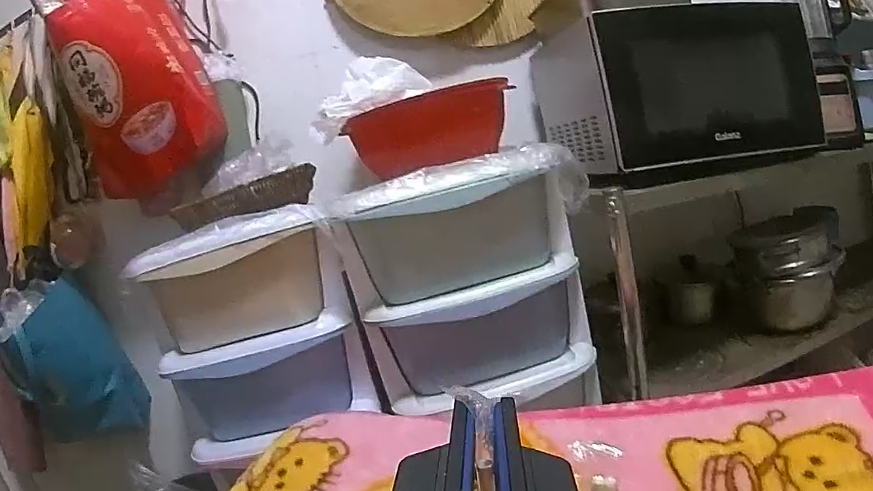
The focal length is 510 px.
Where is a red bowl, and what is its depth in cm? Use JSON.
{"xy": [452, 124], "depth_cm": 71.7}
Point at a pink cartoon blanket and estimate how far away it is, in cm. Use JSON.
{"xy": [842, 477], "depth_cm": 33.2}
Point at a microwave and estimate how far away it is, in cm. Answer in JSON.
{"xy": [681, 90], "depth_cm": 69.5}
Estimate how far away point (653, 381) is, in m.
0.869
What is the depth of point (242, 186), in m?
0.702
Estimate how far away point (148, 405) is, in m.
0.973
